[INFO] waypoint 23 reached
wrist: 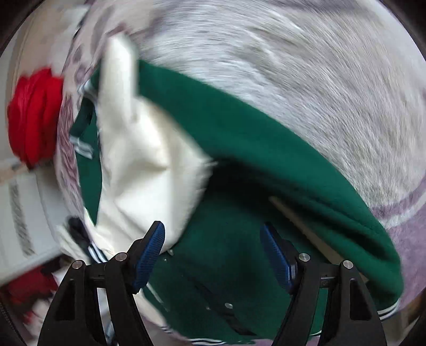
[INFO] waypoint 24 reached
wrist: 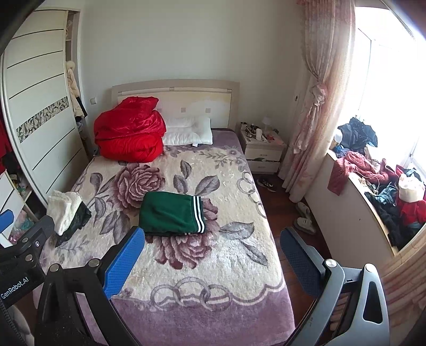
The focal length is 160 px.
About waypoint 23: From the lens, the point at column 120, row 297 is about 4.6 cm away.
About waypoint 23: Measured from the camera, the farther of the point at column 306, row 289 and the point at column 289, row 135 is the point at column 289, row 135.
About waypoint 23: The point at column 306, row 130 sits 13.6 cm from the camera.
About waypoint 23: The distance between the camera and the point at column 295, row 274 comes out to 6.5 cm.
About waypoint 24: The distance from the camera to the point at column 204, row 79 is 143.7 cm.
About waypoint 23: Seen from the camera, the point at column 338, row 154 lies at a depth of 12.6 cm.
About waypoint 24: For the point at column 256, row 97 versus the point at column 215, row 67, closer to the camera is the point at column 215, row 67.
